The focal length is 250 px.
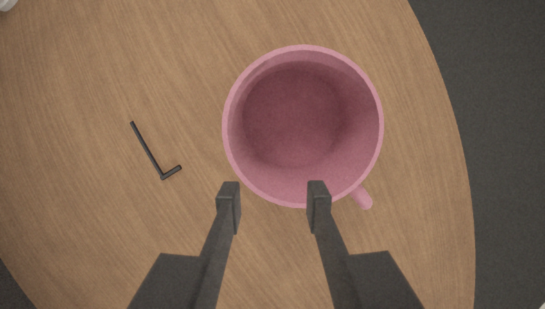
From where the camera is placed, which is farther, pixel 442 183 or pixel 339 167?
pixel 442 183

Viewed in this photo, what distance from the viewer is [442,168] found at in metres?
0.229

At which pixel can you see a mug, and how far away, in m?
(303, 125), 0.213 m

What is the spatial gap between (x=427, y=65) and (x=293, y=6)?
14.4 centimetres

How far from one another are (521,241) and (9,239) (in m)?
2.932

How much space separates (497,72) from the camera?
1004 mm

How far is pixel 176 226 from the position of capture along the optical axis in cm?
23.5

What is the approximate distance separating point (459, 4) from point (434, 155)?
54.75 inches

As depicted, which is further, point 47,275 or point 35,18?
point 47,275

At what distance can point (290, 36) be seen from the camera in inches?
7.86

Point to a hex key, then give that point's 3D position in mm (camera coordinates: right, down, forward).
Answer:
[151, 156], at (-114, 2, 215)

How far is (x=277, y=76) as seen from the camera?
203 mm

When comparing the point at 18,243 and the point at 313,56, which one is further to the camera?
the point at 18,243

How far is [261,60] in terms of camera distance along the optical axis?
4.84 inches

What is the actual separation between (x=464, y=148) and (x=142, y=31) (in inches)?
59.16

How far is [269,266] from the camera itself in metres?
0.247

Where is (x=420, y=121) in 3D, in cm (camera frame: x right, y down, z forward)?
(14.9, -3.3, 21.8)

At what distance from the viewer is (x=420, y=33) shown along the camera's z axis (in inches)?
7.82

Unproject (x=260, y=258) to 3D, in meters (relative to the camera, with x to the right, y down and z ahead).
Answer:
(-0.012, 0.109, 0.245)
